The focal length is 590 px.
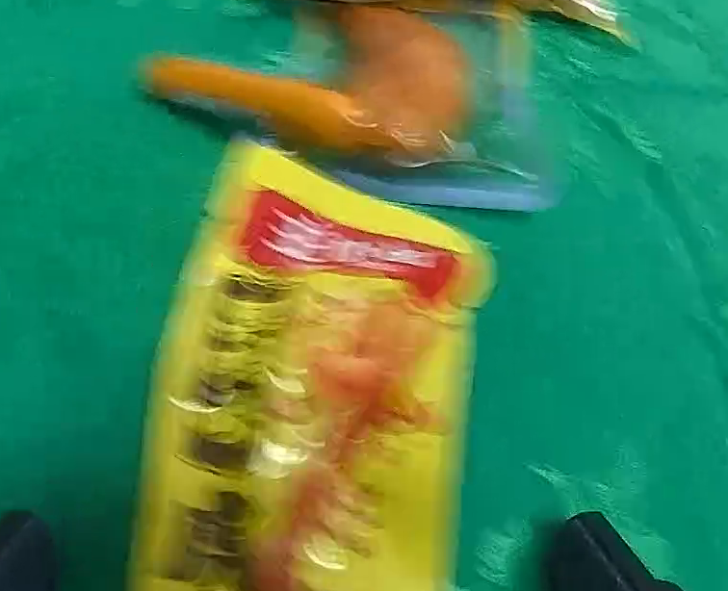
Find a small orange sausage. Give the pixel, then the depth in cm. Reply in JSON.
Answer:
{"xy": [254, 93], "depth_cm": 16.5}

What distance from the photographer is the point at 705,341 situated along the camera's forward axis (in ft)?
0.498

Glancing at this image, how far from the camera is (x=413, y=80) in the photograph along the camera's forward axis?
179 millimetres

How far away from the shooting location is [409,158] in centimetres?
16.5

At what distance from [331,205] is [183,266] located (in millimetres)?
42

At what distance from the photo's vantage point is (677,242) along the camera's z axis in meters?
0.174

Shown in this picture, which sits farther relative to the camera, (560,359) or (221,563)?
(560,359)

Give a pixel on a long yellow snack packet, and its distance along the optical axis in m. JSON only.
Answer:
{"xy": [312, 358], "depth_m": 0.124}

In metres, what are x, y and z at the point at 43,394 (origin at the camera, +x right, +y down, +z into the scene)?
(-0.075, 0.023, 0.124)

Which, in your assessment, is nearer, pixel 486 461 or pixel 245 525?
pixel 245 525

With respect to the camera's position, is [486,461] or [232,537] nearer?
[232,537]

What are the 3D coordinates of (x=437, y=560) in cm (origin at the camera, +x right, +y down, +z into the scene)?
(1.6, 5.2, 10.9)

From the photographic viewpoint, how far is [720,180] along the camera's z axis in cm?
20.0

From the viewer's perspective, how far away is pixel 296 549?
0.326 ft

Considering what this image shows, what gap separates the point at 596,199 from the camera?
18.2 cm

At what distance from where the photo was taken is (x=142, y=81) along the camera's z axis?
0.668ft

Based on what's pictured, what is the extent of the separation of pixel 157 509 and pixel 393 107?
12.7 cm

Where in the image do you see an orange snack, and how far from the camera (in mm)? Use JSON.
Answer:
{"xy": [418, 79], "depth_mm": 180}

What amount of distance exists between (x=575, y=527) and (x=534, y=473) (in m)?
0.022

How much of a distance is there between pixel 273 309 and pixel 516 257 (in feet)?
0.235
